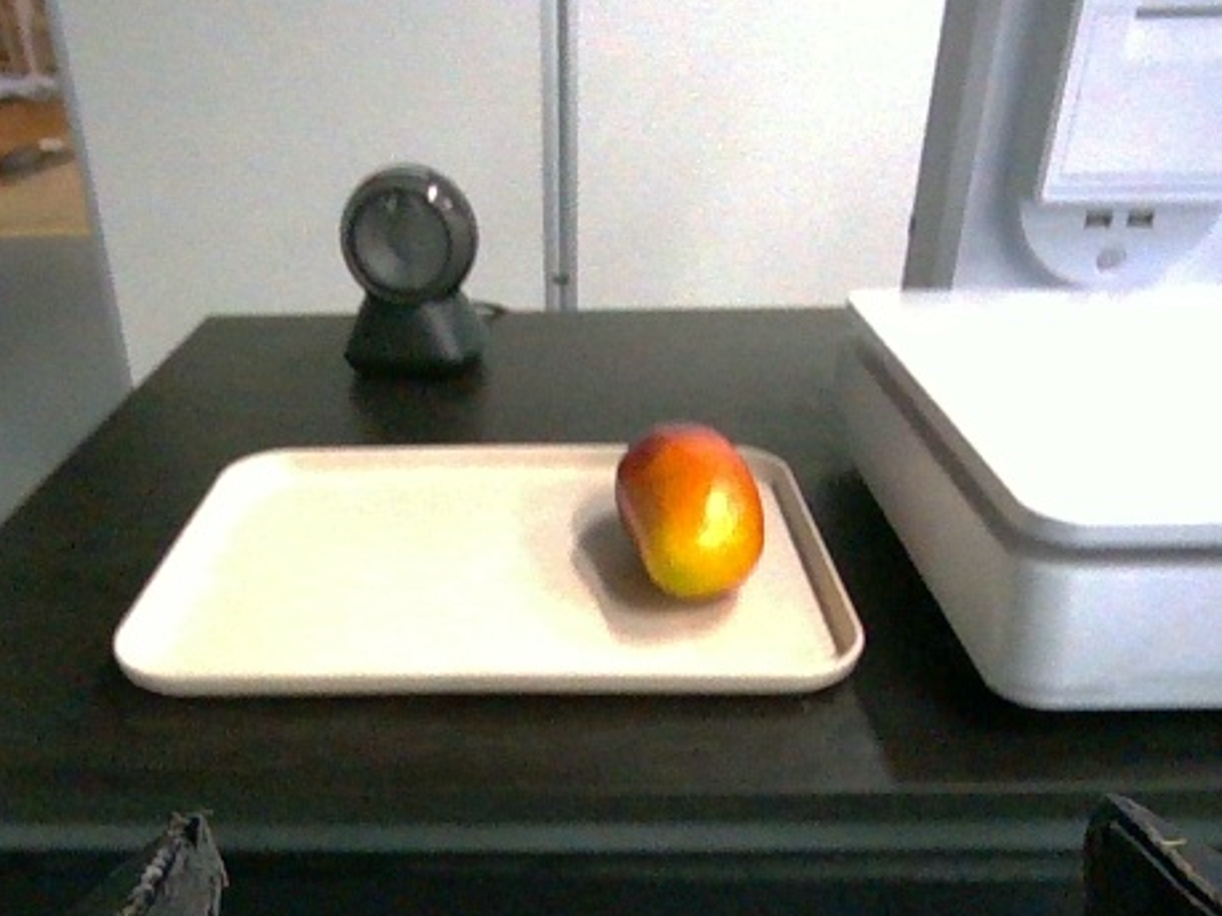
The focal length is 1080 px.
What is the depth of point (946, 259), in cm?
67.3
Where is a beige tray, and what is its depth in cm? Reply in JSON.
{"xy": [331, 568], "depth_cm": 50.7}
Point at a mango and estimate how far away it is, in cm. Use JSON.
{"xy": [688, 493], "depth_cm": 45.7}
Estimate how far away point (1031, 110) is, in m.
0.593
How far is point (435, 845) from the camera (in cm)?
37.6
